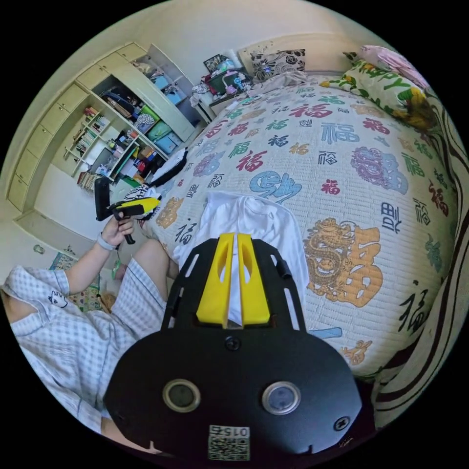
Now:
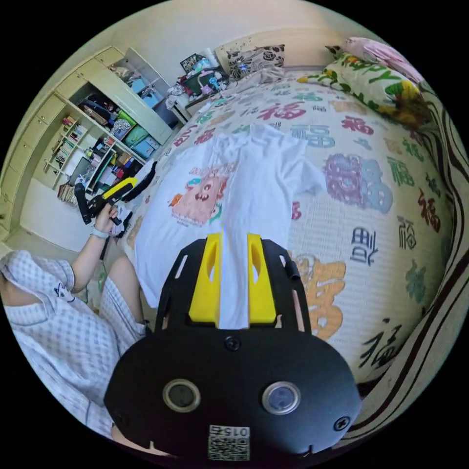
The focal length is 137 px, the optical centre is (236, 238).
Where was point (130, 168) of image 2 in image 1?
[153, 161]
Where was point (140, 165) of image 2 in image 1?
[163, 160]
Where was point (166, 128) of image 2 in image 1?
[189, 125]
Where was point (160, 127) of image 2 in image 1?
[183, 124]
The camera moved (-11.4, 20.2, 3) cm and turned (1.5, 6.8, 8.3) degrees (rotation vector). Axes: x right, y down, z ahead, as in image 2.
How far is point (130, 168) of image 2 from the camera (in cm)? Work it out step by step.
Match in image 1: (153, 161)
Lens distortion: too large to triangulate
Depth: about 232.8 cm
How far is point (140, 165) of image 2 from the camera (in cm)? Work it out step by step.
Match in image 1: (163, 160)
Lens distortion: too large to triangulate
Depth: about 246.3 cm
